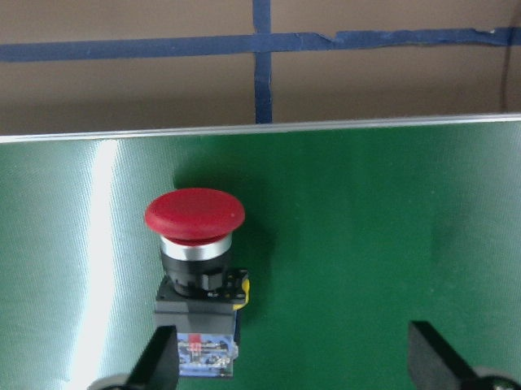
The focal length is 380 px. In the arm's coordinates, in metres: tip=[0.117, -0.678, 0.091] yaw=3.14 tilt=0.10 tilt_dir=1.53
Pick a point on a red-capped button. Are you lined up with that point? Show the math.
Red-capped button: pixel (189, 215)
Going straight down, the gripper lands at: (286, 303)
Error right in the picture ≈ -0.039 m
Error up in the picture ≈ 0.052 m
Picture right, in the arm's axes = (cos(yaw), sin(yaw)) = (cos(3.14), sin(3.14)) = (-1.000, 0.002)
Picture up, in the arm's axes = (-sin(yaw), cos(yaw)) = (-0.002, -1.000)
Move = error right * picture right + error up * picture up = -0.039 * (-1.000, 0.002) + 0.052 * (-0.002, -1.000) = (0.039, -0.052) m
Goal = tip + move = (0.117, -0.678) + (0.039, -0.052) = (0.156, -0.730) m
Distance to move = sqrt(0.039^2 + (-0.052)^2) = 0.065 m
Lined up (within 0.02 m)? 0.065 >= 0.02, so no
